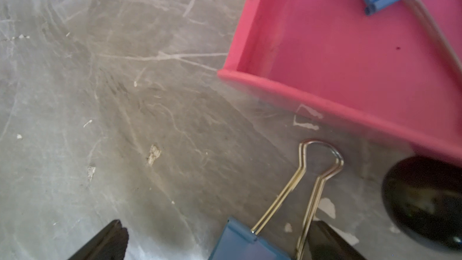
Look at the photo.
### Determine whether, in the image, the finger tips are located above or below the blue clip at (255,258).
In the image, the finger tips are above the blue clip at (255,258).

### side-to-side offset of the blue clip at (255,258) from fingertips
Something like 0.8 inches right.

